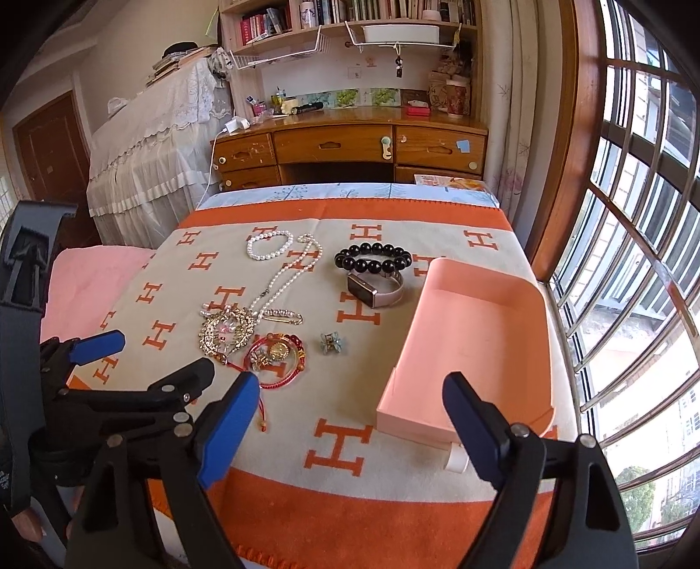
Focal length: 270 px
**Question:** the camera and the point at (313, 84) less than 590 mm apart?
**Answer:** No

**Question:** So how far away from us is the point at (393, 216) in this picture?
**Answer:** 416 mm

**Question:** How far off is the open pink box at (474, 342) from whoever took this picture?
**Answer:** 245 mm

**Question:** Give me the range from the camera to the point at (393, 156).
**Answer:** 879 mm

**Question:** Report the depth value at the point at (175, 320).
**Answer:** 300 mm

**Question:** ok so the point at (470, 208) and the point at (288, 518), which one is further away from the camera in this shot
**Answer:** The point at (470, 208)

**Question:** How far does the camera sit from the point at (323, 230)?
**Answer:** 402 mm

